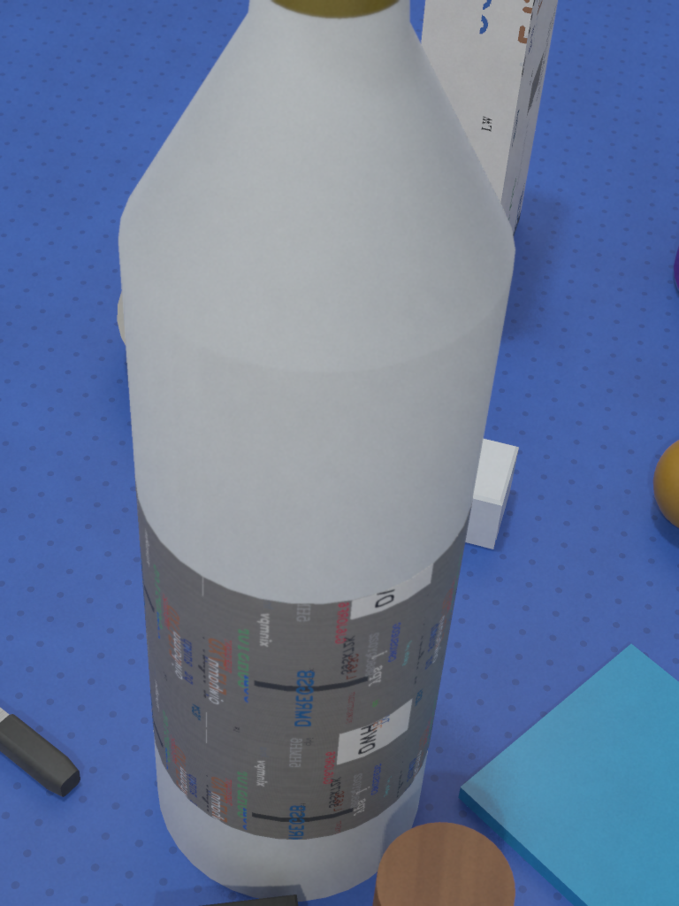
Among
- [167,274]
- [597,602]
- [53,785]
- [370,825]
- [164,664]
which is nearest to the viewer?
[167,274]

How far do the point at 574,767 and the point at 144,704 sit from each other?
149mm

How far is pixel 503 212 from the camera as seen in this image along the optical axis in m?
0.33

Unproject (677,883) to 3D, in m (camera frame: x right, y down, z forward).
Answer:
(0.108, 0.137, 0.477)

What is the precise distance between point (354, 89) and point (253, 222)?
33mm

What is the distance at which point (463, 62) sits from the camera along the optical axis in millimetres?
557

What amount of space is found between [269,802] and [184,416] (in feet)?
0.49

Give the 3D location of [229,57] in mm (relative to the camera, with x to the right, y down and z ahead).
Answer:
(-22, -78, 297)

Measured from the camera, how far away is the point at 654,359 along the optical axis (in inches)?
25.75

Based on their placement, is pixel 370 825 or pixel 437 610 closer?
pixel 437 610

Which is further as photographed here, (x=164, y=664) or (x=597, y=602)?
(x=597, y=602)

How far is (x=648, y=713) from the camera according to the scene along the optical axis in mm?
521

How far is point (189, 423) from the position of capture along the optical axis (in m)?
0.33

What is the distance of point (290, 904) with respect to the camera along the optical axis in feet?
1.47

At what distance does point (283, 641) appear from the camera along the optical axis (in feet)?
1.22

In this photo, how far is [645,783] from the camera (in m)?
0.50

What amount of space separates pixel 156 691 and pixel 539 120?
44.5 centimetres

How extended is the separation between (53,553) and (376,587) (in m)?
0.23

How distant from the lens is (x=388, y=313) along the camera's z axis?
302 millimetres

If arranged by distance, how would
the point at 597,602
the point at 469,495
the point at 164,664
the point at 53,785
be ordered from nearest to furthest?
the point at 469,495, the point at 164,664, the point at 53,785, the point at 597,602

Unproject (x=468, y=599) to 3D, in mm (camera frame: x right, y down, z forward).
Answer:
(48, 55, 559)

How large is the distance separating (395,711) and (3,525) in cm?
22.0

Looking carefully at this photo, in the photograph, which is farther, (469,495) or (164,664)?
(164,664)
